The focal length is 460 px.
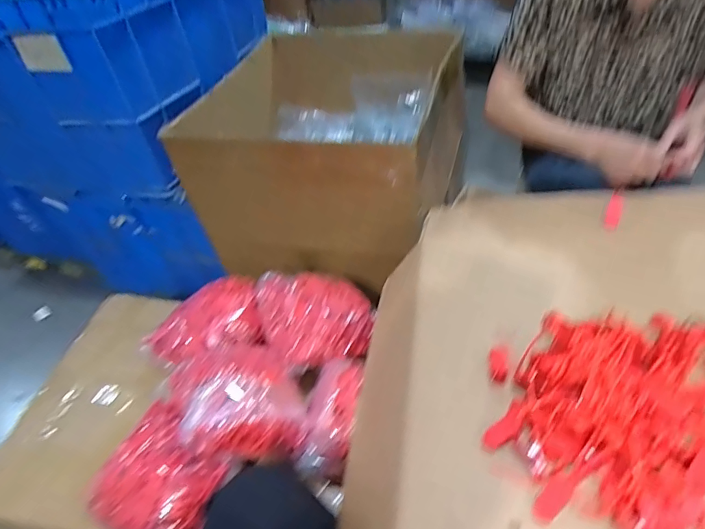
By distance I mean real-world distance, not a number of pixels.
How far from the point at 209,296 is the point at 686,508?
0.751m

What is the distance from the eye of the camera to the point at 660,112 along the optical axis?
0.868 meters

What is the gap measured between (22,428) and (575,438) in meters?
0.919

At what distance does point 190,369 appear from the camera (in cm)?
72.7

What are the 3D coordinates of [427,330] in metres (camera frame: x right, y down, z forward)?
(0.101, 0.088, 0.610)

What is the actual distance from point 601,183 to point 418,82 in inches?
23.92

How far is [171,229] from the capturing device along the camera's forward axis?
120.2 centimetres

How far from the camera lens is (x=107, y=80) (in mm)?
932

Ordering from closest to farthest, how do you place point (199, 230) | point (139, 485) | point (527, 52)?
point (139, 485) → point (527, 52) → point (199, 230)

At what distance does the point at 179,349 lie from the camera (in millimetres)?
807

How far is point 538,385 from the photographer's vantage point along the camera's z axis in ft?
1.673

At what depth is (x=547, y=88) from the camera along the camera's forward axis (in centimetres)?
83.4

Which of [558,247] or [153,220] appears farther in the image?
[153,220]

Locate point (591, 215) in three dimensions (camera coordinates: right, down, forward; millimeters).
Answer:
(389, -80, 722)

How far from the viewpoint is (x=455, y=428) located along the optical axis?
51.5 cm

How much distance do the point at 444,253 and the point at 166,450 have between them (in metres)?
0.494

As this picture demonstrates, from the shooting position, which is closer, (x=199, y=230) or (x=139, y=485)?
(x=139, y=485)

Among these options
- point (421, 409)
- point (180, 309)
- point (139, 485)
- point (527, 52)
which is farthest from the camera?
point (180, 309)

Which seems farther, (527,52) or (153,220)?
(153,220)

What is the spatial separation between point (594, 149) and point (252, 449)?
719mm

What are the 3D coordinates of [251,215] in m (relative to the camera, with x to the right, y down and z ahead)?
(-0.246, -0.121, 1.160)

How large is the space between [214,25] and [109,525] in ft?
3.199

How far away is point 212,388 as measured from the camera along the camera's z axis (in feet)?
2.185
